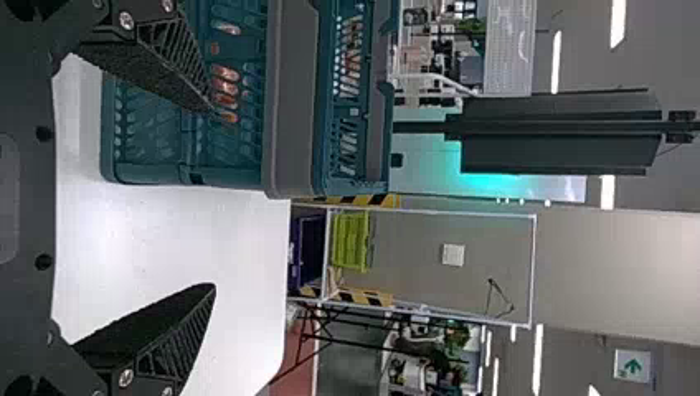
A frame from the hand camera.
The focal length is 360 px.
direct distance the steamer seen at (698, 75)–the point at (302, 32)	Not visible
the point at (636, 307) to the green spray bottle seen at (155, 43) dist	No green spray bottle in view
depth reading for the basket seen at (294, 99)	0.31 m
